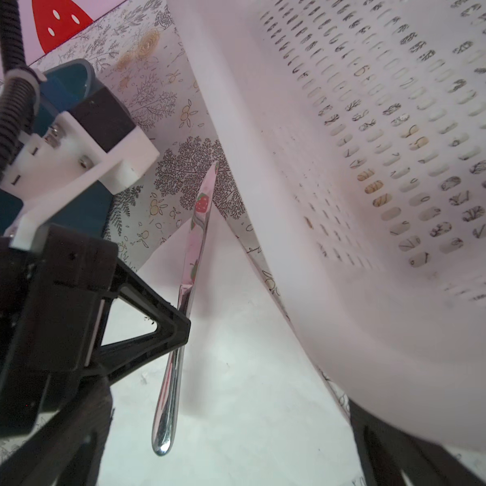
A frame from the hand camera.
Would you need to subtract from the silver knife at pixel x=166, y=416's x-coordinate to reach the centre's x?
No
Would cropping away the right half of this picture keep the silver knife at pixel x=166, y=416 in view?
Yes
